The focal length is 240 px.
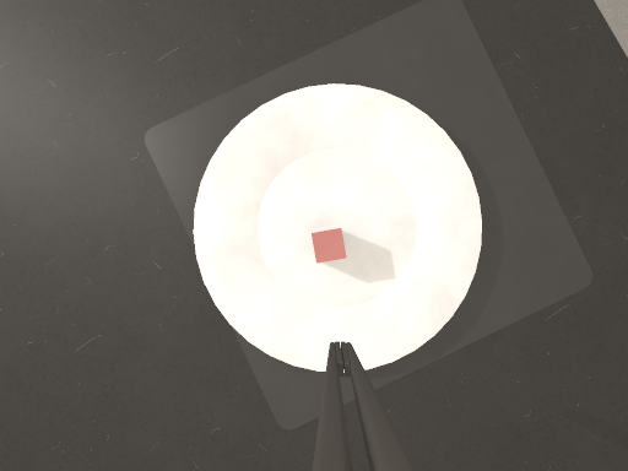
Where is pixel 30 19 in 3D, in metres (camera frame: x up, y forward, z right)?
(0.209, 0.232, -0.274)

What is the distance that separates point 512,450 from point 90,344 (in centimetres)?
41.8

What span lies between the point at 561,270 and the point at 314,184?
0.828 ft

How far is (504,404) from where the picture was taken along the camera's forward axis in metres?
0.23

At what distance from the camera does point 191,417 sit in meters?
0.23

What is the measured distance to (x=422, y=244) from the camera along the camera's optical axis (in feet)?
0.74

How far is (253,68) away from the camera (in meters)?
0.23

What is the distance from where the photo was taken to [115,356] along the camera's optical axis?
230 mm

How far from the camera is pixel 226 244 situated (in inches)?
8.64

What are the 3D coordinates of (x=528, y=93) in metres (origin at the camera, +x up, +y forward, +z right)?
(0.138, 0.234, 0.209)

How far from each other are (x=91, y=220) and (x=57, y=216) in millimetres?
33

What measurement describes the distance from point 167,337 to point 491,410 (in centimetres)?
31.9

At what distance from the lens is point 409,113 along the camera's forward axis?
0.718 feet

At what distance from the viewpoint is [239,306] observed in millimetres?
218

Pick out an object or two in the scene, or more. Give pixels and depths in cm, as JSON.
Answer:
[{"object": "block", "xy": [329, 245], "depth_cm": 20.1}, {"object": "plate", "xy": [356, 188], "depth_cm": 22.8}]
